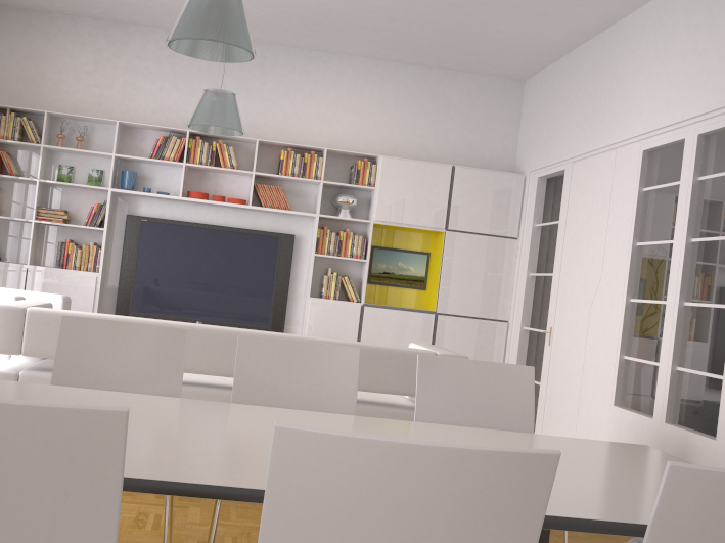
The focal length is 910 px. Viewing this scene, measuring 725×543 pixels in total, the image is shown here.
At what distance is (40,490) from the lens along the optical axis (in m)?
1.39

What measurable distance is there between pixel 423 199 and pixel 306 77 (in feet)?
5.70

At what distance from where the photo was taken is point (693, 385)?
5621mm

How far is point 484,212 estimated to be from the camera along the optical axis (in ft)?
29.7

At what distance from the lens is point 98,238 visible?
8786 millimetres

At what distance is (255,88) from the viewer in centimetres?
911

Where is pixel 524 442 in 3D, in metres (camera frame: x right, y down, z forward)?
(0.52, 0.55, 2.95)

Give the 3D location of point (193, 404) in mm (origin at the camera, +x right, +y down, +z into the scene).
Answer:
(-543, 428, 2890)

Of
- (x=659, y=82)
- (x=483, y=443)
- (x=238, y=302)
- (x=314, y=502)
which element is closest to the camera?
(x=314, y=502)

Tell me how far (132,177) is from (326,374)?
225 inches

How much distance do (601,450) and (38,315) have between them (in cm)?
309

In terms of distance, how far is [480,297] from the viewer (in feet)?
29.7

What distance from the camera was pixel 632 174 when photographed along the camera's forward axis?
6.73 metres

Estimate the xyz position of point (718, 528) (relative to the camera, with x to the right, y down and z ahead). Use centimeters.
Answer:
(60, 43, 155)

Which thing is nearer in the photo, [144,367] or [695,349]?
[144,367]

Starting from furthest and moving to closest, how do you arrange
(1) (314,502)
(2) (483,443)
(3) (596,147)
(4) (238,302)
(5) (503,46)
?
(4) (238,302) > (5) (503,46) > (3) (596,147) > (2) (483,443) > (1) (314,502)

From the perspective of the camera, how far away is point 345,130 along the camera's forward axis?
9246 mm

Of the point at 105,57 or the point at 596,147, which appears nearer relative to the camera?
the point at 596,147

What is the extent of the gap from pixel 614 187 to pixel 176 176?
13.8 ft

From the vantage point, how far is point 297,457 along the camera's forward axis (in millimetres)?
1437

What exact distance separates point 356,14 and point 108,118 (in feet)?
9.04

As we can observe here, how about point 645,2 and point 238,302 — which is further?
point 238,302

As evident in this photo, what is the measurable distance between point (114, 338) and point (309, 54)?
633cm
